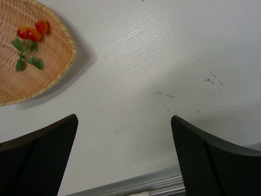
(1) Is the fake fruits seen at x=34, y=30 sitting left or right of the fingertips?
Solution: left
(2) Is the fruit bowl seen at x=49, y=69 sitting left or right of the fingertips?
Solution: left
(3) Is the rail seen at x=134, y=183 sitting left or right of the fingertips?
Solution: right
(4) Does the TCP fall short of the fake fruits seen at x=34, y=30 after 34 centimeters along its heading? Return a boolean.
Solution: False
